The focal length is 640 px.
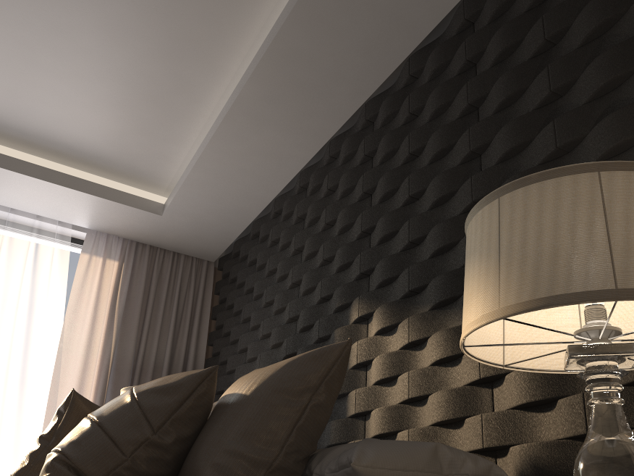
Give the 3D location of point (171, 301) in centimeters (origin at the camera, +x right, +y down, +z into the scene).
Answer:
(-108, 48, 500)

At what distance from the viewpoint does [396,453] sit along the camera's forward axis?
1.57 m

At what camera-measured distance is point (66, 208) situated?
4492mm

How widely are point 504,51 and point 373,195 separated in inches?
38.5

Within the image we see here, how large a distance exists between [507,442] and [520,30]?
4.37 ft

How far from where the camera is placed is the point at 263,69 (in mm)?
2989

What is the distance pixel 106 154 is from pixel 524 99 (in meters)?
2.92

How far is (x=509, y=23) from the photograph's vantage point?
213 cm

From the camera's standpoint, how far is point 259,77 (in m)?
3.04

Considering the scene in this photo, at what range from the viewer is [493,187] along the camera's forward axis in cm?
203

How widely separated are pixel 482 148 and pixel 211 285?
3.38 meters

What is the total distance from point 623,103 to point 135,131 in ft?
9.71

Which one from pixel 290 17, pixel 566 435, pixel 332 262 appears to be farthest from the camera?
pixel 332 262

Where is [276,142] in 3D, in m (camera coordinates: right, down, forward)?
(-0.21, -0.52, 3.55)

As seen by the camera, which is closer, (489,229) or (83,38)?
(489,229)

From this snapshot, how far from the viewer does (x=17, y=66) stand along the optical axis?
343 centimetres

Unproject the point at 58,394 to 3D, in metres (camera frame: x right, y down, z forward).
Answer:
(-1.64, 1.00, 4.34)

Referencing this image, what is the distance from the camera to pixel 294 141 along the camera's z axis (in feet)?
11.6

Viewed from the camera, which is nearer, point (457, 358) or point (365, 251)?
point (457, 358)

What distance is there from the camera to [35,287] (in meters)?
4.50

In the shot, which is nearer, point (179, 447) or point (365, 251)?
point (179, 447)

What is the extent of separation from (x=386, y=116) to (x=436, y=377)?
1284mm

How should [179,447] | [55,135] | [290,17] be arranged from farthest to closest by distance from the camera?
[55,135], [290,17], [179,447]
